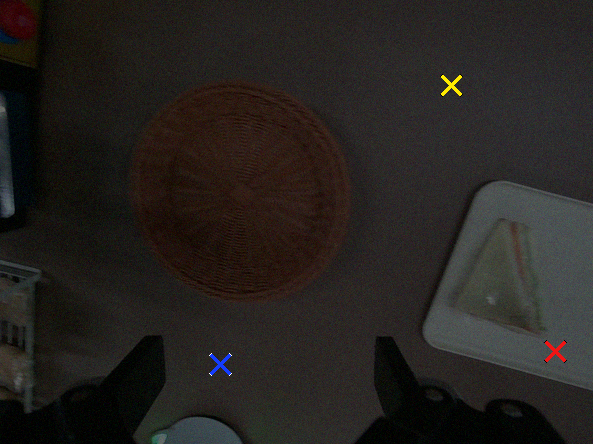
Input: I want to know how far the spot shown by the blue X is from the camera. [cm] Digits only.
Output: 60.2
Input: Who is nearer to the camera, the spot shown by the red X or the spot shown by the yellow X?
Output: spot shown by the yellow X
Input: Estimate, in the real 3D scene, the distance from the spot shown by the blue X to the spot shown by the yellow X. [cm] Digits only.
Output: 54.5
